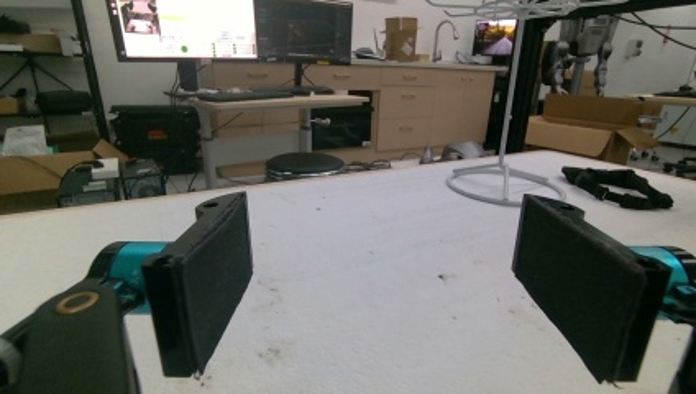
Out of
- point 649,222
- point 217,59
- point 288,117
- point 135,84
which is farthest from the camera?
point 135,84

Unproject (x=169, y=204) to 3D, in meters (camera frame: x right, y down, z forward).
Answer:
(-0.186, 0.007, 0.371)

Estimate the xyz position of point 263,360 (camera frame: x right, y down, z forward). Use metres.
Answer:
(-0.042, 0.082, 0.178)

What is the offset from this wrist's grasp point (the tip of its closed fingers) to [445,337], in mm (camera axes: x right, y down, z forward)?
(44, 70, 83)

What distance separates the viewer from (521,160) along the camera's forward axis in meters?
0.597

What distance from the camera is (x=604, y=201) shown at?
41.5 centimetres

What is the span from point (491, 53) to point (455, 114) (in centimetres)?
74.9

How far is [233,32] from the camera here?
63.95 inches

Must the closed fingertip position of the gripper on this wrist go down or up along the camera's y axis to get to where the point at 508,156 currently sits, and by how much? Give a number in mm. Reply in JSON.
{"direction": "up", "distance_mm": 78}

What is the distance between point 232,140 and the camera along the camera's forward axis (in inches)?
73.13

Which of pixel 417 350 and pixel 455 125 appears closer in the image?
pixel 417 350

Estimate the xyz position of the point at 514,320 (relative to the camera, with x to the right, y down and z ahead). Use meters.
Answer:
(0.099, 0.074, 0.211)

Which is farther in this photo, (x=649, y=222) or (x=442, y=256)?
(x=649, y=222)

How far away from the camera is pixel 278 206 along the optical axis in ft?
1.223

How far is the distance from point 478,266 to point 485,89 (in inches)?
113.76

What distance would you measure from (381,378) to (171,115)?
2.426m

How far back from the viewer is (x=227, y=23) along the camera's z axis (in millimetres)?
1595

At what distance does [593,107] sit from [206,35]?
1730mm

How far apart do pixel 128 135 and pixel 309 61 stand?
49.70 inches

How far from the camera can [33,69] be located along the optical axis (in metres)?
2.399

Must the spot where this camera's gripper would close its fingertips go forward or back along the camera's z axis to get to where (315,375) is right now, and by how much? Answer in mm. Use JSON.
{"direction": "forward", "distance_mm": 56}

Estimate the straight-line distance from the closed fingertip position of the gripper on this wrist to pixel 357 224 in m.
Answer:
0.224

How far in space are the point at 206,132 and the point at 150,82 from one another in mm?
1240

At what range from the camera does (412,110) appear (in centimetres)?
254.2

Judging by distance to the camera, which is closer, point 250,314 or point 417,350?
point 417,350

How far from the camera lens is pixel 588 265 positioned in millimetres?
72

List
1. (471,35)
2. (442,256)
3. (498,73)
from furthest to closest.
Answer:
(471,35) > (498,73) > (442,256)
